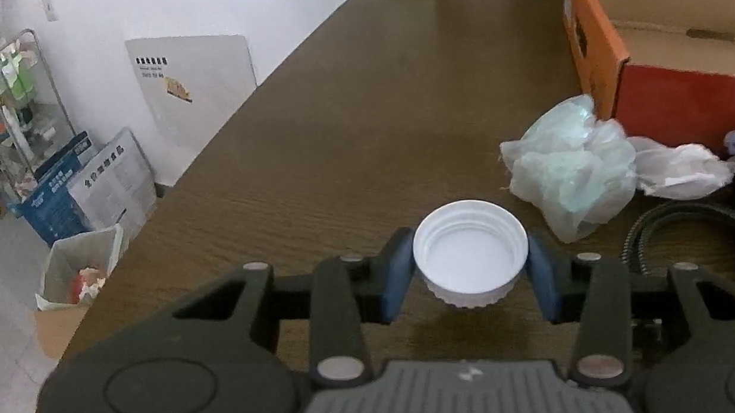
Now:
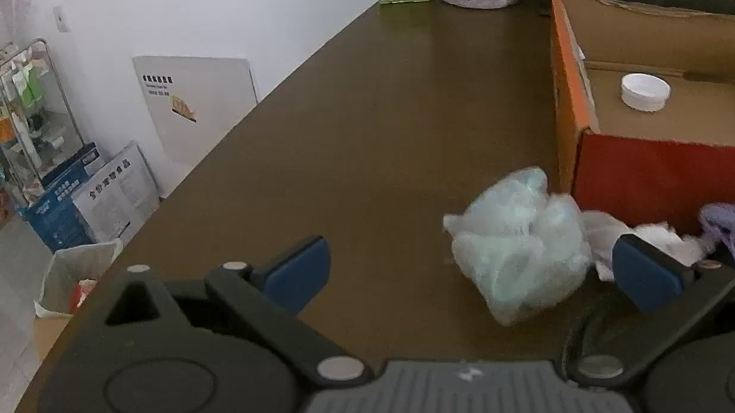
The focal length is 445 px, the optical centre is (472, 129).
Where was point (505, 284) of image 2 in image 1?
[570, 196]
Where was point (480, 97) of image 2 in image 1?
[501, 51]
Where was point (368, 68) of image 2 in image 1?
[385, 28]
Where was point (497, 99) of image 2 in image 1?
[517, 53]
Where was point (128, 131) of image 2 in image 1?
[120, 117]
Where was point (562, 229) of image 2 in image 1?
[615, 147]
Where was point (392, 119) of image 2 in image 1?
[419, 72]
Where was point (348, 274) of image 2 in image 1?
[400, 211]
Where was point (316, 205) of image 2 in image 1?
[357, 151]
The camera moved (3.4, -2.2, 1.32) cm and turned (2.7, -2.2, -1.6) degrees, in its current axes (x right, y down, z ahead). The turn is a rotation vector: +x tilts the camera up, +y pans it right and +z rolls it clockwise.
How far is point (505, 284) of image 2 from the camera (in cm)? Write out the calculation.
Match in image 1: (570, 196)
Lens distortion: too large to triangulate
Depth by eye ≈ 16.2 cm
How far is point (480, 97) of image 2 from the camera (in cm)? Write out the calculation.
Match in image 1: (501, 51)
Lens distortion: small
Corrected for the turn = (501, 51) rotated by (-2.7, 2.2, 1.6) degrees = (520, 73)
Shift in x = 520 − 480 = 40 px
Pixels from centre = 520 − 472 = 48 px
Depth = (focal length × move right − pixels from centre × move ahead) / shift = (445 × 3.4 − 48 × 1.32) / 40 = (1513 − 63.36) / 40 = 1449.64 / 40 = 36.2 cm
